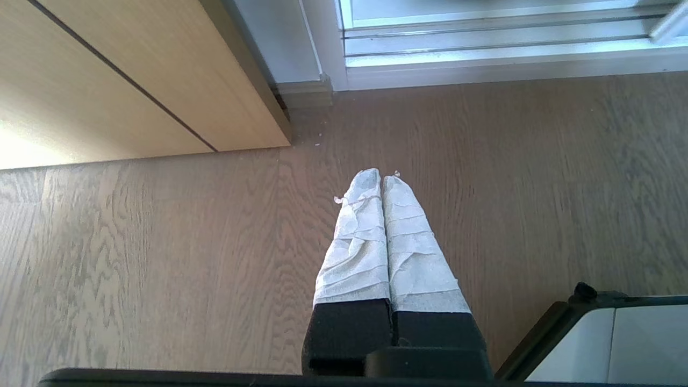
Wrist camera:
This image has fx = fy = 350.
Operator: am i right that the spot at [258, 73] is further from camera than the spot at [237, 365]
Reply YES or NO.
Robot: NO
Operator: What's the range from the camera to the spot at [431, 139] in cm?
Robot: 73.4 cm
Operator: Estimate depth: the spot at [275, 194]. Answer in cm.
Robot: 73.0 cm
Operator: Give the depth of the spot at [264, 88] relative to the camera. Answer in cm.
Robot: 56.6 cm
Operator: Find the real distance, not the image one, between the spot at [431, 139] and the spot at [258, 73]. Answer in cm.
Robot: 37.5 cm
